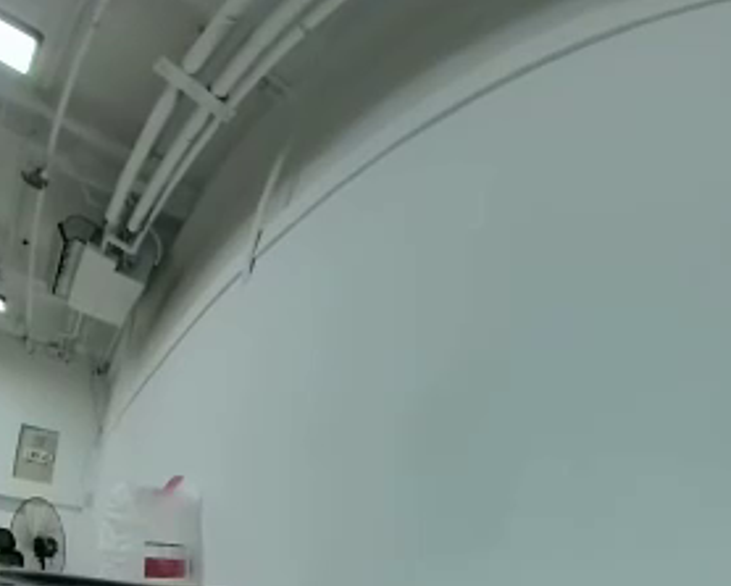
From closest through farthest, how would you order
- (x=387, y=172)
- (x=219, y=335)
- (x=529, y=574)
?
(x=529, y=574) < (x=387, y=172) < (x=219, y=335)

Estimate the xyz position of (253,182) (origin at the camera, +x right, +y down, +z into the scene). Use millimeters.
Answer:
(-675, -657, 2654)

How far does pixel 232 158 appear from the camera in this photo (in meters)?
3.443

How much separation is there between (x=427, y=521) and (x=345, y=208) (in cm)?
96.8

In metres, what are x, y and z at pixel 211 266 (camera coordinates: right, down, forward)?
(-0.889, -0.174, 2.563)

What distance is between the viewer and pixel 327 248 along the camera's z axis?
126.3 cm

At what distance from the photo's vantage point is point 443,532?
1.666 feet

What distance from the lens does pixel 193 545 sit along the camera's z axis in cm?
122.8

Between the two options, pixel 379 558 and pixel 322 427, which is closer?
pixel 379 558

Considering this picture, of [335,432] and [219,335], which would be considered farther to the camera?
[219,335]

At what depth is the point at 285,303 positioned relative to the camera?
132.5cm

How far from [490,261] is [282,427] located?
2.136 feet

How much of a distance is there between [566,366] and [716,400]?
20.7 centimetres

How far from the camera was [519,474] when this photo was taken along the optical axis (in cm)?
45.7

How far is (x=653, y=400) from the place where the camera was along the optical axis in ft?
1.195

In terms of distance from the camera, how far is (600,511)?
347mm

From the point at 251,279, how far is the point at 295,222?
299 mm

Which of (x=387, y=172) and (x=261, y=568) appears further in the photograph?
(x=387, y=172)

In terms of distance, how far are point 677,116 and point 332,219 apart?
3.222 ft

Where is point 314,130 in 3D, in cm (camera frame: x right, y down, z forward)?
(-29.6, -83.9, 227.8)

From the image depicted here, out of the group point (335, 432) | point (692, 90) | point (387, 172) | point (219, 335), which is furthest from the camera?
point (219, 335)

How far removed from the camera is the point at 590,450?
1.297 ft

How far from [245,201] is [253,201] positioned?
0.510 feet
